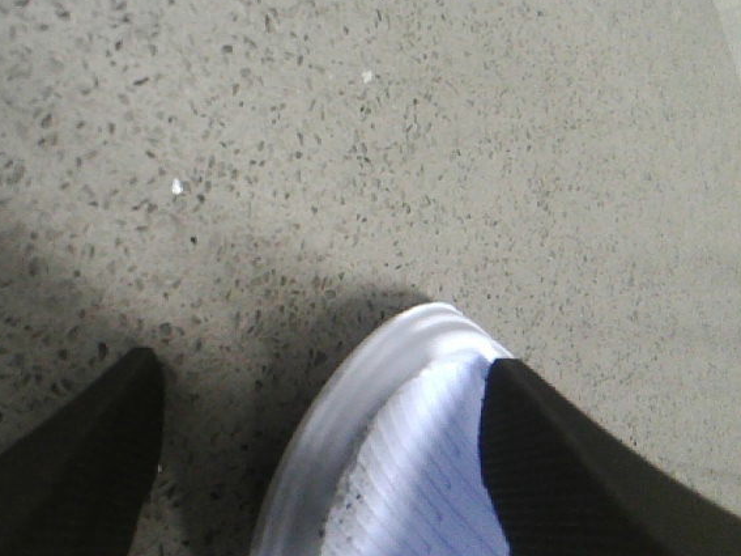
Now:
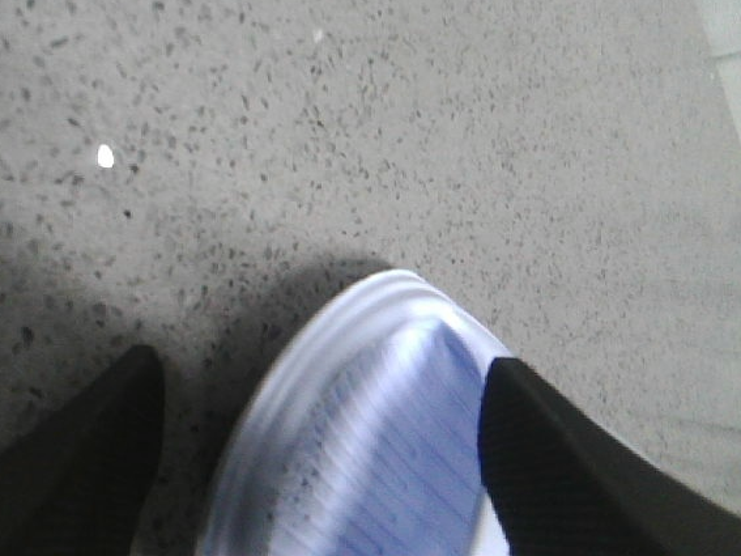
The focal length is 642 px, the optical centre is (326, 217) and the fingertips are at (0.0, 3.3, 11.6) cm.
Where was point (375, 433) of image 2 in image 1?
[414, 463]
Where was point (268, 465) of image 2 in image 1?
[320, 484]
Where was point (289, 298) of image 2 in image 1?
[334, 326]
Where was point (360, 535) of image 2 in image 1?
out of view
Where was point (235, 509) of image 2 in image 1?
[289, 526]
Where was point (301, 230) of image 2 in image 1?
[347, 261]
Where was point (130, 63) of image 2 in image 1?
[201, 101]
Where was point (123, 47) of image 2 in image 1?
[196, 87]
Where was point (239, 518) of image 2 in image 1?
[293, 535]
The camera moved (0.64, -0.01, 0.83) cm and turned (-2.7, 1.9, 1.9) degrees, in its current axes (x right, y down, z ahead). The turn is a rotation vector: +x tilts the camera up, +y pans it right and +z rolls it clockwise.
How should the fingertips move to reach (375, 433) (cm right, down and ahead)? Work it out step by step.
In image 1: (414, 463)
Lens distortion: small
Without the rotation = (414, 463) rotated by (2.7, -1.9, -1.9) degrees = (399, 425)
Disparity in x = 399 - 375 = 24 px
Pixels from centre = 399 - 326 = 73 px
Depth = (focal length * move right - pixels from centre * move ahead) / disparity = (642 * 0.64 - 73 * 0.83) / 24 = (410.88 - 60.59) / 24 = 350.29 / 24 = 14.6 cm
Right of the camera = (x - centre x) * depth / focal length = (375 - 326) * 14.6 / 642 = 1.1 cm
Down from the camera = (y - centre y) * depth / focal length = (433 - 217) * 14.6 / 642 = 4.9 cm
From the fingertips = (right, down, depth) - fingertips = (1.1, 4.9, 14.6) - (0.0, 3.3, 11.6) = (1.1, 1.6, 3.0) cm
Between the fingers? no
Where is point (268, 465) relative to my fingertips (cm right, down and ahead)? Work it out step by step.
In image 1: (320, 484)
Lens distortion: small
Without the rotation = (320, 484) rotated by (2.7, -1.9, -1.9) degrees = (307, 450)
Disparity in x = 307 - 268 = 39 px
Pixels from centre = 307 - 326 = -19 px
Depth = (focal length * move right - pixels from centre * move ahead) / disparity = (642 * 0.64 - (-19) * 0.83) / 39 = (410.88 - (-15.77)) / 39 = 426.65 / 39 = 10.9 cm
Right of the camera = (x - centre x) * depth / focal length = (268 - 326) * 10.9 / 642 = -1.0 cm
Down from the camera = (y - centre y) * depth / focal length = (465 - 217) * 10.9 / 642 = 4.2 cm
From the fingertips = (right, down, depth) - fingertips = (-1.0, 4.2, 10.9) - (0.0, 3.3, 11.6) = (-1.0, 0.9, -0.7) cm
Between the fingers? yes
